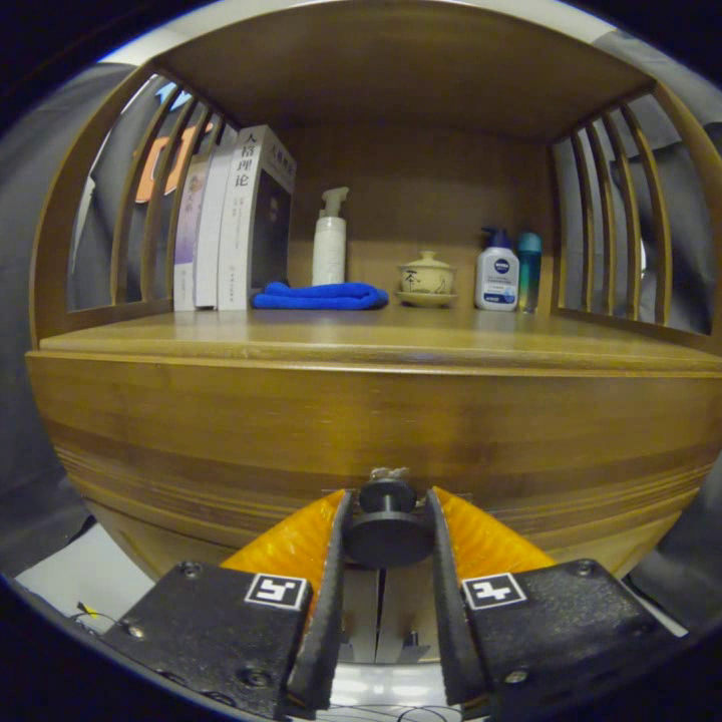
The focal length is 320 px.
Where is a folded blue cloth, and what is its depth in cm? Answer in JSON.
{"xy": [319, 297], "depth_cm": 33.1}
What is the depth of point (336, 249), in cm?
41.0
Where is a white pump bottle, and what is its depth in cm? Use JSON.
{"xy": [329, 242], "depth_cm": 40.5}
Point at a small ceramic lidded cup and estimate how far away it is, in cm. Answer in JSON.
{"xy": [427, 277], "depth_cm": 38.6}
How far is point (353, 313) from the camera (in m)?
0.297
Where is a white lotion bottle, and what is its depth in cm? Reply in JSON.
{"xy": [495, 272], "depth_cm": 42.1}
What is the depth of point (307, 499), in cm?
14.9
